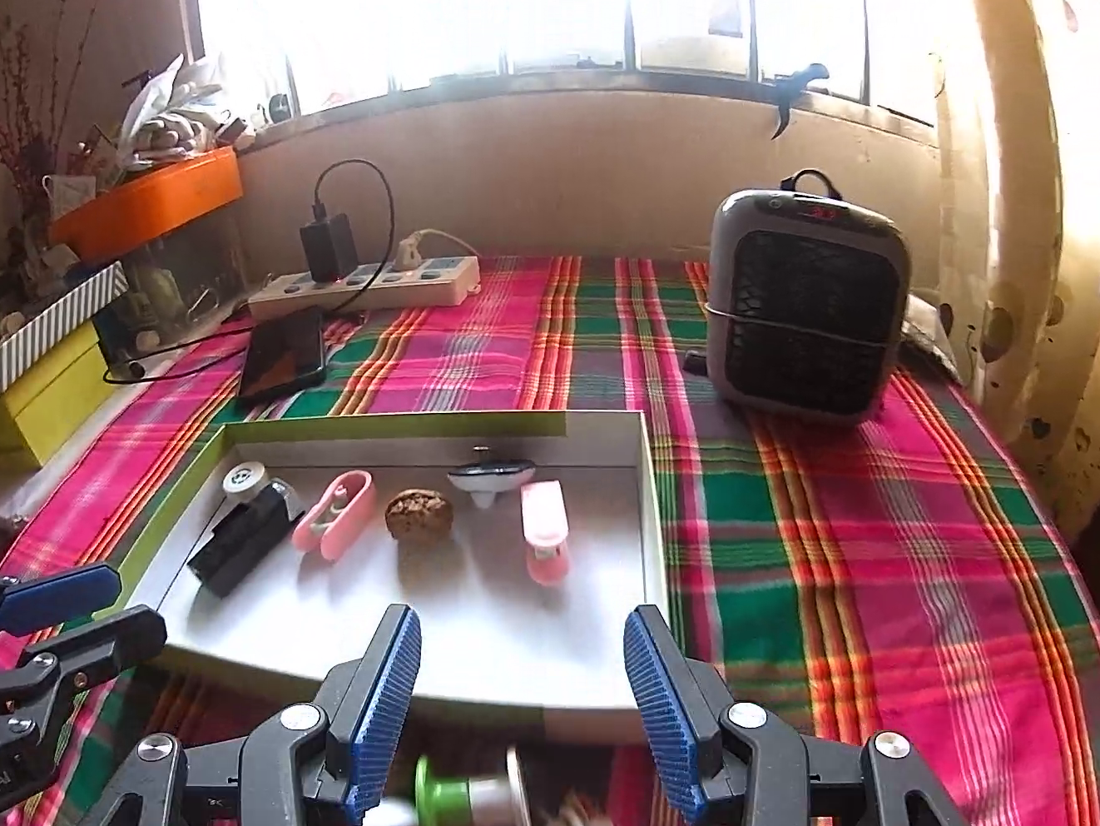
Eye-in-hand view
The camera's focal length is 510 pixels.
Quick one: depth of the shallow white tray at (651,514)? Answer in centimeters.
20.1cm
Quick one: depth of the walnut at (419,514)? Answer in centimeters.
21.9cm
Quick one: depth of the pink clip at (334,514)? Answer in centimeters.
23.9cm
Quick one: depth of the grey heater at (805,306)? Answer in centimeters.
23.0cm
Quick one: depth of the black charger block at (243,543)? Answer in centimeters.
22.0cm
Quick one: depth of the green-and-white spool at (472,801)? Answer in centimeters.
12.8cm
